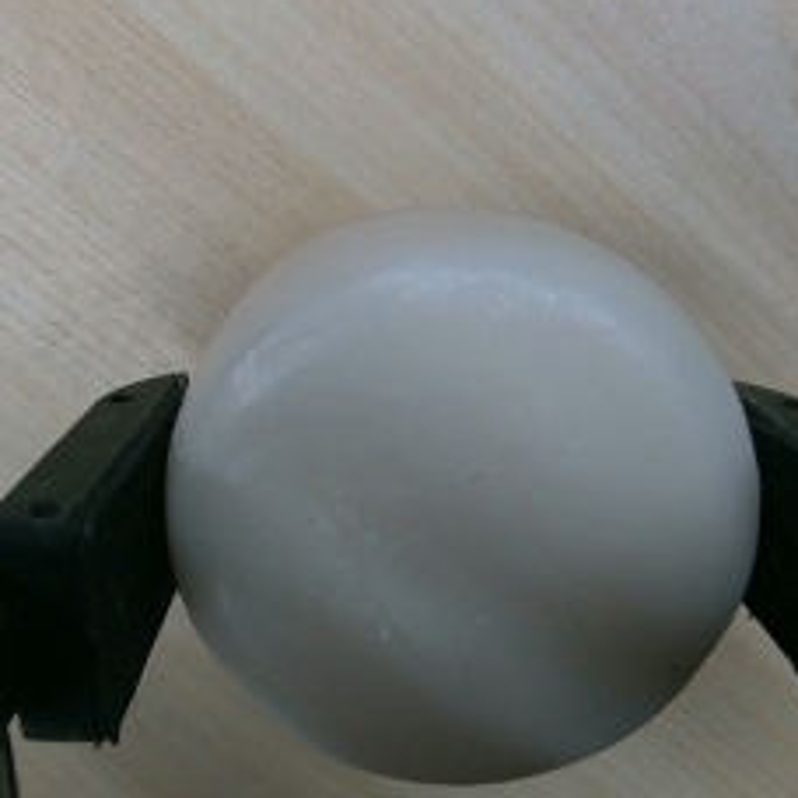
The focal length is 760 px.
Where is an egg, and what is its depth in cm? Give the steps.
Location: (463, 474)
Edges: (252, 289), (666, 702)
Size in pixels = sqrt((666 - 252)^2 + (702 - 289)^2) = 585 px
Physical size: about 6.2 cm
Distance from the camera = focal length * physical size / size in pixels = 760 * 6.2 / 585 = 8.1 cm
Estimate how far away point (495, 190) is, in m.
0.119
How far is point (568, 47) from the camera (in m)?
0.114
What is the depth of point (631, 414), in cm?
7.4
